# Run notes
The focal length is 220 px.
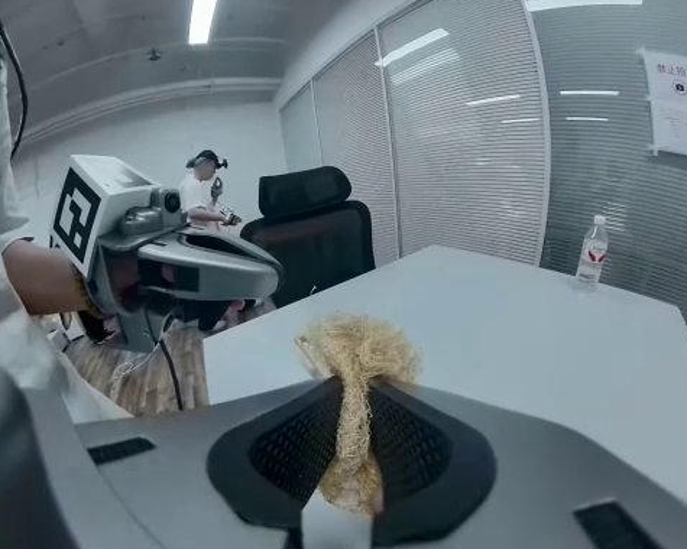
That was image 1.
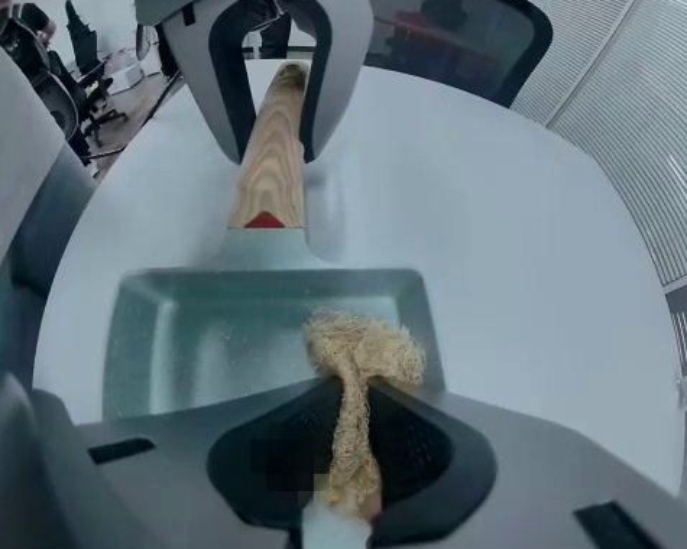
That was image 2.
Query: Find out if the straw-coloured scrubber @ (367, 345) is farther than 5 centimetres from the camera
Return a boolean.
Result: True
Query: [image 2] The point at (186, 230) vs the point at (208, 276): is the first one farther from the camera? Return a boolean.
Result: True
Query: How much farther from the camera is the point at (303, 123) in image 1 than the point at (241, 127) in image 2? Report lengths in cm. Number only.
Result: 220.5
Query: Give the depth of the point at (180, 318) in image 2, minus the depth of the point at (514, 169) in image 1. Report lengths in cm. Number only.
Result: -75.9
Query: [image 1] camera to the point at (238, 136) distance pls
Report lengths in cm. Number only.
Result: 265.1
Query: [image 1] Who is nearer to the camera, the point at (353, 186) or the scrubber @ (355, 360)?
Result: scrubber @ (355, 360)
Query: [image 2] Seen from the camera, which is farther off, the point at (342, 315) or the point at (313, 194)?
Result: point at (313, 194)
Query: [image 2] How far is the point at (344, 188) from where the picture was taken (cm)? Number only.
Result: 17.0
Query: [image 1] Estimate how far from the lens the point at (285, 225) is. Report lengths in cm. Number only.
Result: 69.3
